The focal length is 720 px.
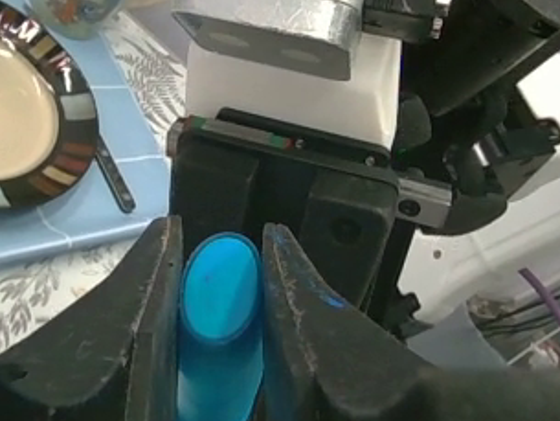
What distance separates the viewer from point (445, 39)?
0.780 ft

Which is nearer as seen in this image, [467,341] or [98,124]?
[98,124]

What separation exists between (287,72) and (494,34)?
85 mm

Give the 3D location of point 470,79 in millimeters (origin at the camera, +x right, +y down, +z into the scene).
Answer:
(64, -44, 245)

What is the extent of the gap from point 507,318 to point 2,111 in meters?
0.632

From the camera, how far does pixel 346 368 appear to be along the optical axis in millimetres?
77

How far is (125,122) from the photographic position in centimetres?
67.1

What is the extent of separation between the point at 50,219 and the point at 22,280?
0.191ft

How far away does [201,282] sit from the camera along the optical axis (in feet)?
0.411

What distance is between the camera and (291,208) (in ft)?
0.643

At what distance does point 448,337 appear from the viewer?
0.830 m

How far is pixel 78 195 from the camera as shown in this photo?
58.6 centimetres

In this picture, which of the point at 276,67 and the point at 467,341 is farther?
the point at 467,341

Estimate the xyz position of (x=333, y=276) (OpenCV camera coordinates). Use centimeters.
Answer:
(1.3, 1.7, 18.9)

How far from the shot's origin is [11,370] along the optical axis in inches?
2.83

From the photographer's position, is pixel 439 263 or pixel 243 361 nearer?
pixel 243 361

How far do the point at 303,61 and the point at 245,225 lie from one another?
46mm

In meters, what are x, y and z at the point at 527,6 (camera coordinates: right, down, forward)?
(0.077, -0.063, 0.224)

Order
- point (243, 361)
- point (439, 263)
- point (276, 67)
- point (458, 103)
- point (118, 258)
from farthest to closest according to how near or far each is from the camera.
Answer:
point (118, 258) → point (439, 263) → point (458, 103) → point (276, 67) → point (243, 361)

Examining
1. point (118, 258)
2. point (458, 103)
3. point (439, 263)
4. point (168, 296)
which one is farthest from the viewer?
point (118, 258)

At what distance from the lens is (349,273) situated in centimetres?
18.8

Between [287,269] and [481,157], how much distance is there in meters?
0.220

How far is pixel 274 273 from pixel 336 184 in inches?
3.06
